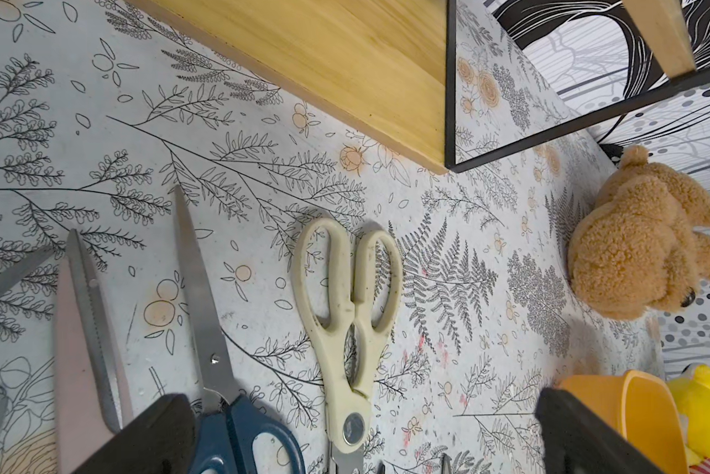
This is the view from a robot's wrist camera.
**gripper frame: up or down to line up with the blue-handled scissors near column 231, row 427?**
down

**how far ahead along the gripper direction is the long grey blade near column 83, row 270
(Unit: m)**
0.059 m

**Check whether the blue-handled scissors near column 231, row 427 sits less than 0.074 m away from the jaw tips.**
no

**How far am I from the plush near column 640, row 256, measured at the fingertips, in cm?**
40.4 cm

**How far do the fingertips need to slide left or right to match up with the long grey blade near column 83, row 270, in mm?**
110 mm left

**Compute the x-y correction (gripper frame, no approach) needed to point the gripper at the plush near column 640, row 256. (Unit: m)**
0.288 m right; 0.135 m down

